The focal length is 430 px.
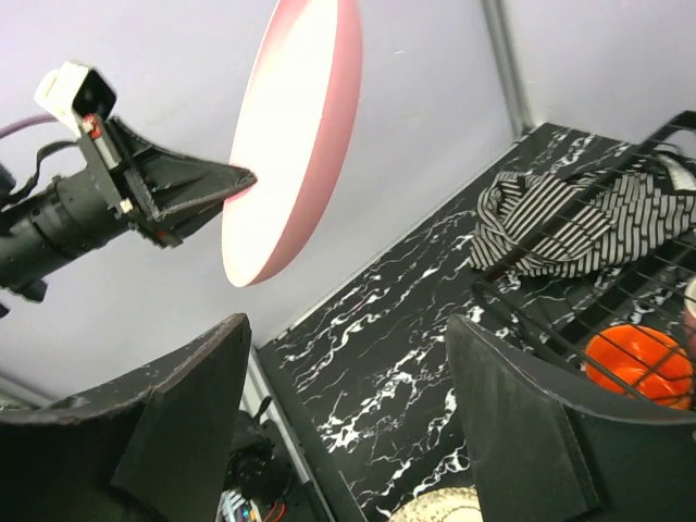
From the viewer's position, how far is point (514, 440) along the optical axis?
0.086m

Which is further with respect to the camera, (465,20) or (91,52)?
(465,20)

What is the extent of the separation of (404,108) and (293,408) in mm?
553

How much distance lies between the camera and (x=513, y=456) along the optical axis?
0.087 metres

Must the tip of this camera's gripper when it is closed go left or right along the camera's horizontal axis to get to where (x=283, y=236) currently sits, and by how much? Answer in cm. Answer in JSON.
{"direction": "left", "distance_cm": 3.1}

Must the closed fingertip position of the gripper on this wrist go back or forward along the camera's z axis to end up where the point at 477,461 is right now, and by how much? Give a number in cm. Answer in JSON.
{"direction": "back", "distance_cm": 3.9}

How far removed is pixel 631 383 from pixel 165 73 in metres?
0.660

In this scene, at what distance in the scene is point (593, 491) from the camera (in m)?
0.061

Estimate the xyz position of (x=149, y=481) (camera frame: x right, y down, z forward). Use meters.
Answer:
(-0.036, 0.038, 0.074)

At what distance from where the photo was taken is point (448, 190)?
85.9 cm

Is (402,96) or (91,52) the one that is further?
(402,96)

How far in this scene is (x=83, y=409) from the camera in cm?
6.6

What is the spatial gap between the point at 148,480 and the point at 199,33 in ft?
2.078

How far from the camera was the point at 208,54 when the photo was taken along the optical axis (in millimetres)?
587

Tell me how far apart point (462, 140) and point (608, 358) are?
22.19 inches

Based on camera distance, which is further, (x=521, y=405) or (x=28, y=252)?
(x=28, y=252)

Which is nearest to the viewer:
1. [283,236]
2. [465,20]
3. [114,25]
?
[283,236]

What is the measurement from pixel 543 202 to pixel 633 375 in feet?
1.019

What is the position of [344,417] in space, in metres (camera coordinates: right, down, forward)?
(-0.012, 0.223, 0.628)

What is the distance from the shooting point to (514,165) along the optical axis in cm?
81.5

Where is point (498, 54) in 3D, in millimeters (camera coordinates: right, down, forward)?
(275, -396, 793)

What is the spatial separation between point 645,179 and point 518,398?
700 mm

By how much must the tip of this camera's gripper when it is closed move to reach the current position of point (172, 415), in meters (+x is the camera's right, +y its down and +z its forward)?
(-0.034, 0.010, -0.066)

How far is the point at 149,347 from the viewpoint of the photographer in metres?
0.754

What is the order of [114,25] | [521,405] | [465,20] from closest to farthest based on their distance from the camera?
1. [521,405]
2. [114,25]
3. [465,20]

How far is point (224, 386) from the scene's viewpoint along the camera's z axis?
0.382ft

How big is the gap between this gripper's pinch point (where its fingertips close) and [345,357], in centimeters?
56.7
